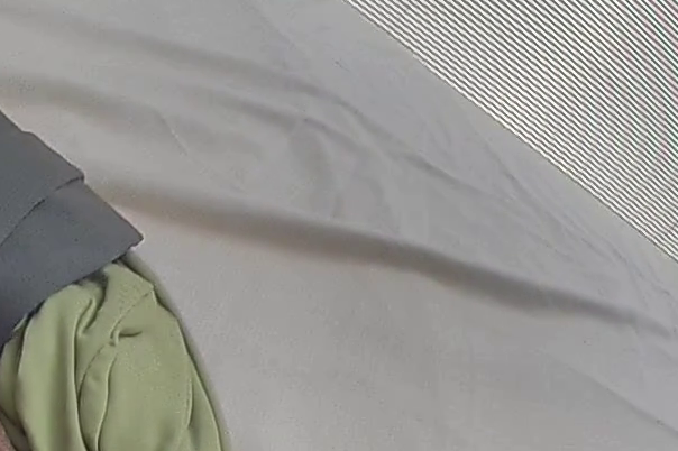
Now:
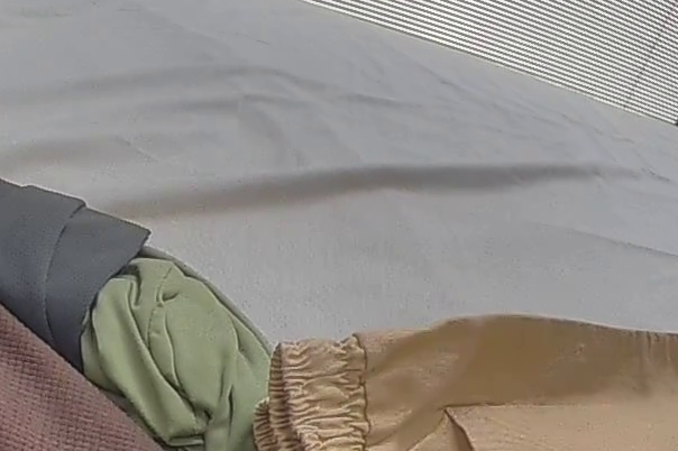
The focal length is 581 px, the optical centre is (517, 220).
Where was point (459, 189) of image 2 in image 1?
[487, 298]
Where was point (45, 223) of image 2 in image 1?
[23, 187]
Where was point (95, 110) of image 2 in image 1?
[144, 76]
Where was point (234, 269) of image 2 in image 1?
[219, 312]
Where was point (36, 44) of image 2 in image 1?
out of view
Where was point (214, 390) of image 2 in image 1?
out of view
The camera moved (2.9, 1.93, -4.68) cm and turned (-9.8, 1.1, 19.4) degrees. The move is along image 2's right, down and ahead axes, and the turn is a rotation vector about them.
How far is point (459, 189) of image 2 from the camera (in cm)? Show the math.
In image 1: (487, 298)
Lens distortion: small
Corrected for the turn = (487, 298) rotated by (9.8, -1.1, -19.4) degrees = (487, 207)
Disparity in x = 487 - 459 = 28 px
Pixels from centre = 487 - 517 = -30 px
Depth = (focal length × move right - pixels from centre × move ahead) / disparity = (581 × 2.9 - (-30) × (-4.68)) / 28 = (1684.9 - 140.4) / 28 = 1544.5 / 28 = 55.2 cm
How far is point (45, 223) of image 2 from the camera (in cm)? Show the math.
In image 1: (23, 187)
Lens distortion: too large to triangulate
Depth by eye ≈ 22.2 cm
